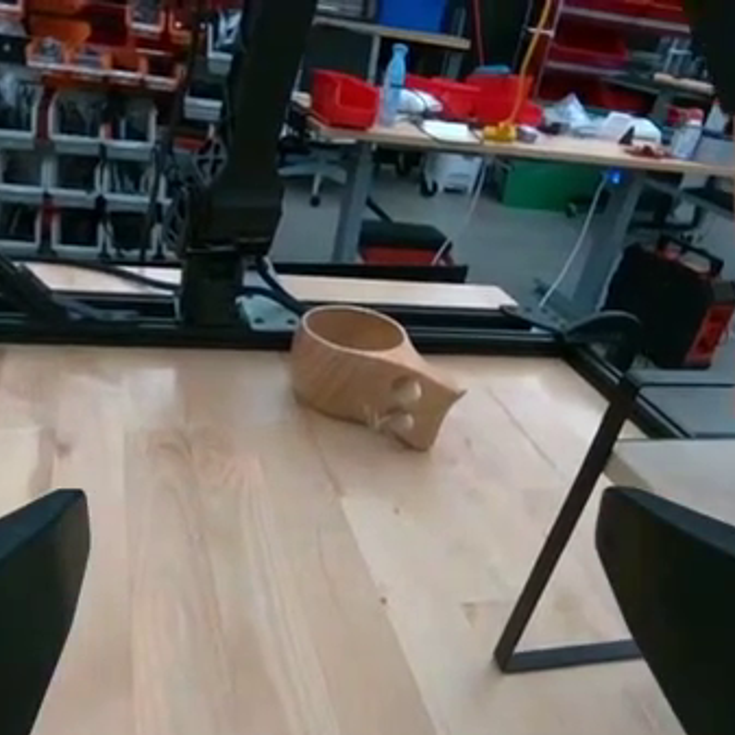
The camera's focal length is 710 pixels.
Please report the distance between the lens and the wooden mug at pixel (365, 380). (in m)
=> 0.533
